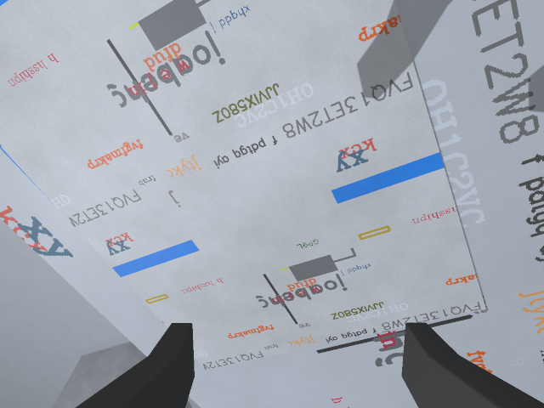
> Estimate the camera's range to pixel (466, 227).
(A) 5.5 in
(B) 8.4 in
B
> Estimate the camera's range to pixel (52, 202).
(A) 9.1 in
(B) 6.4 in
A
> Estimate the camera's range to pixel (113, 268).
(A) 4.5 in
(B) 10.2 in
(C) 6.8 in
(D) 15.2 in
B
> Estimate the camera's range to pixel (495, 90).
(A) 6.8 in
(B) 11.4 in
A
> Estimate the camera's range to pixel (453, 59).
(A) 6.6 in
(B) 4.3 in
A
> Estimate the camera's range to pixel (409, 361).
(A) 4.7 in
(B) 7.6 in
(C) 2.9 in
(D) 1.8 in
A
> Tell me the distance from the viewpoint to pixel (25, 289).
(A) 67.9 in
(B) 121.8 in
A
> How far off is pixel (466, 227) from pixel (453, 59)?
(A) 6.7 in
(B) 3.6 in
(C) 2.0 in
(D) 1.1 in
B
